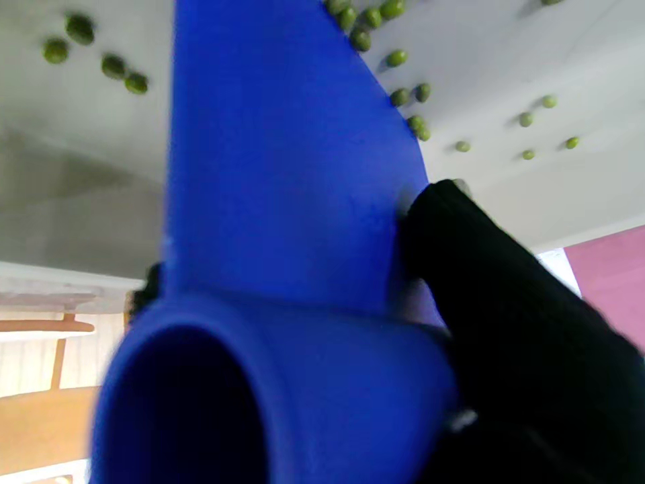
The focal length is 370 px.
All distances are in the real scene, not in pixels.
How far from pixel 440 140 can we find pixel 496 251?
91 millimetres

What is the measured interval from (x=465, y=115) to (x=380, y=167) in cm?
6.5

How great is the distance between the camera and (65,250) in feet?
0.408

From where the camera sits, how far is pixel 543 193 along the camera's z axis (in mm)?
186

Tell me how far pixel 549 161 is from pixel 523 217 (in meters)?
0.029

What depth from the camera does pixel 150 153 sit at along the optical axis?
0.451 ft

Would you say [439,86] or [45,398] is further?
[45,398]

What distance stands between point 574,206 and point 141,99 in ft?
0.634

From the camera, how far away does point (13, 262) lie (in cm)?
11.2

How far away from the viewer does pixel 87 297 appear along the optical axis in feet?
0.953

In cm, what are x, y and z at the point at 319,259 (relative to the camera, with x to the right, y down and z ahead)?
(-0.1, 0.3, 6.5)

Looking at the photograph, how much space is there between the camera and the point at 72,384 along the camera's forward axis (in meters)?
0.298

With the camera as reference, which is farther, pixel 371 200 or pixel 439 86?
pixel 439 86

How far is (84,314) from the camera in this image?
0.331m

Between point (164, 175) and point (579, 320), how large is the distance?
14.7cm

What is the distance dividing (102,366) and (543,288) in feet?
1.182

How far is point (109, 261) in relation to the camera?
13.6 centimetres

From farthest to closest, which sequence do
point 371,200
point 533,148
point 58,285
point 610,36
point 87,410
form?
point 87,410 → point 58,285 → point 533,148 → point 610,36 → point 371,200

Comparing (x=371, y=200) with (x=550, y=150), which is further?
(x=550, y=150)

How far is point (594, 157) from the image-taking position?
175 millimetres

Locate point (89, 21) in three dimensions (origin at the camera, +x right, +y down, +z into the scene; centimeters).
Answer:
(-5.7, -5.4, 8.8)

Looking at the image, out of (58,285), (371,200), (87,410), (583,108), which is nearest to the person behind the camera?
(371,200)

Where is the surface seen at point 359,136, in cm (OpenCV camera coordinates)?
(0.9, -2.6, 9.0)
